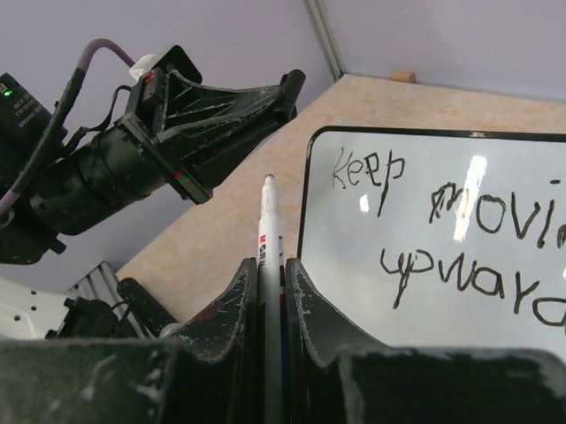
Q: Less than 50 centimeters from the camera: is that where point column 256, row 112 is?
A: Yes.
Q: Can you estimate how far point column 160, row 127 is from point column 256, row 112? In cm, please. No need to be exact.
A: 6 centimeters.
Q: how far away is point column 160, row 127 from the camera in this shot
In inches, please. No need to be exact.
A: 10 inches.
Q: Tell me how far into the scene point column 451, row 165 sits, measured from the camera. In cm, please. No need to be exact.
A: 30 centimeters.
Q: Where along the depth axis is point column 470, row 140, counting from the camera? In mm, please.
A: 290 millimeters.
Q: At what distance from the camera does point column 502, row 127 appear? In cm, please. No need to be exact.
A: 61 centimeters.
